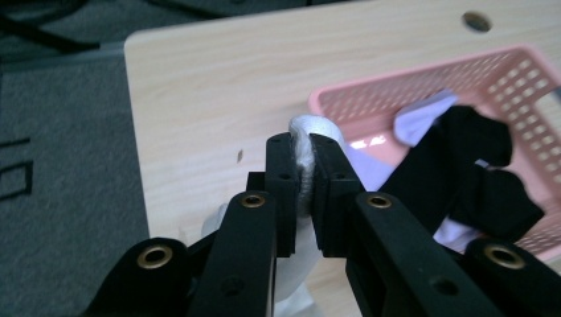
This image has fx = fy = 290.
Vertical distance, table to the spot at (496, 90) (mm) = 26
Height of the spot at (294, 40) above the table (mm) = 0
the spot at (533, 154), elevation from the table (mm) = 17
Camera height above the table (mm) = 312
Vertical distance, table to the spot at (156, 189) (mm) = 0
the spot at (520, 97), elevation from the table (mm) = 44
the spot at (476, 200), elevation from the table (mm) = 28
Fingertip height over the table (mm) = 211
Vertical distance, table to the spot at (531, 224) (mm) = 23
